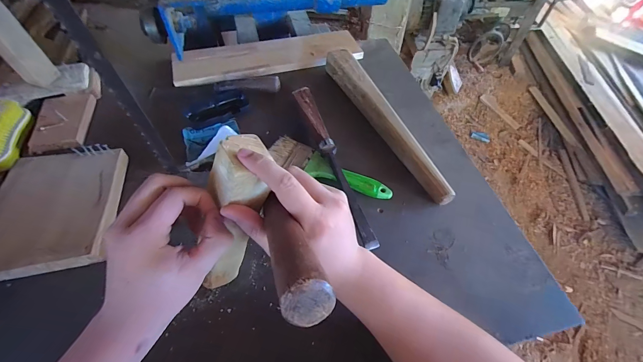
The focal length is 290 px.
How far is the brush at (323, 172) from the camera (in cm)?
44.9
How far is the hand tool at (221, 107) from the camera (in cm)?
52.0
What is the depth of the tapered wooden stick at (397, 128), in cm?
50.3
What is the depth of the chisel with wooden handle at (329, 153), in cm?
46.0
